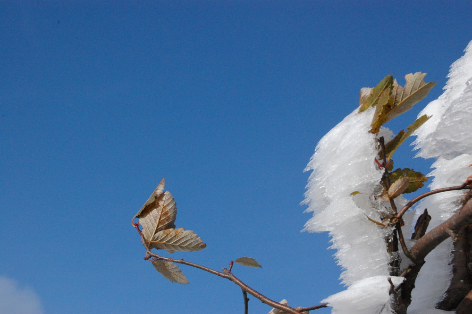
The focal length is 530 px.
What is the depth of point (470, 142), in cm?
46.4
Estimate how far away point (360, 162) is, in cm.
44.2
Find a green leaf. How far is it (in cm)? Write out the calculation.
Position in the image: (410, 93)
Edge pixels: (385, 121), (426, 73)
Span in the image = √((426 - 385)² + (121 - 73)²) = 63 px
Physical span ≈ 5.4 cm
Depth = focal length · physical span / span in the image = 530 · 5.4 / 63 = 45.4 cm
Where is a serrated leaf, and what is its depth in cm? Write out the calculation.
Position in the image: (399, 98)
Edge pixels: (369, 131), (425, 75)
Span in the image = √((425 - 369)² + (131 - 75)²) = 79 px
Physical span ≈ 6.8 cm
Depth = focal length · physical span / span in the image = 530 · 6.8 / 79 = 45.6 cm
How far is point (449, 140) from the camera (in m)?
0.472
